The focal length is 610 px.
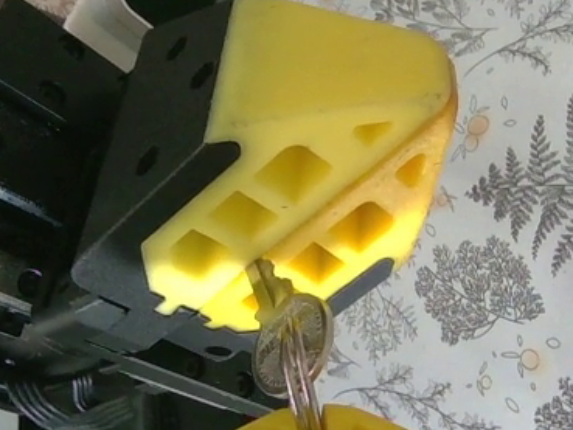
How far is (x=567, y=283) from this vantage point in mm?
261

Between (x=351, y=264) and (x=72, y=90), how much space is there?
7.3 cm

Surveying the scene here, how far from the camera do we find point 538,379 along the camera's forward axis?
264 millimetres

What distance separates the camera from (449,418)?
29.7cm

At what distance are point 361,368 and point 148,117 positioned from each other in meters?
0.272

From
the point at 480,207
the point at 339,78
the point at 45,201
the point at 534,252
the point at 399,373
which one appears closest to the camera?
the point at 339,78

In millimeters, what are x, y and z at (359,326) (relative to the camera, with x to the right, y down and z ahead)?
(43, 66, 358)

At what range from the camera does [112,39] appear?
171mm

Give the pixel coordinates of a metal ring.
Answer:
(291,360)

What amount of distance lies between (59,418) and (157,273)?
0.084 m

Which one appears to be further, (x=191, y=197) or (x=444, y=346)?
(x=444, y=346)

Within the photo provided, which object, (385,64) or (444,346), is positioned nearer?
(385,64)

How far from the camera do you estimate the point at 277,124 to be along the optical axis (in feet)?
0.300

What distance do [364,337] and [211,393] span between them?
0.731 ft

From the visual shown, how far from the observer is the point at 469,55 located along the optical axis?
1.080ft

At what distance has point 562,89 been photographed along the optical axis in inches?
11.01

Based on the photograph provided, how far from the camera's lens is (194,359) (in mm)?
139

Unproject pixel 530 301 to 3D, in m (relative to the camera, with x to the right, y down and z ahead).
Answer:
(0.112, 0.040, 0.274)
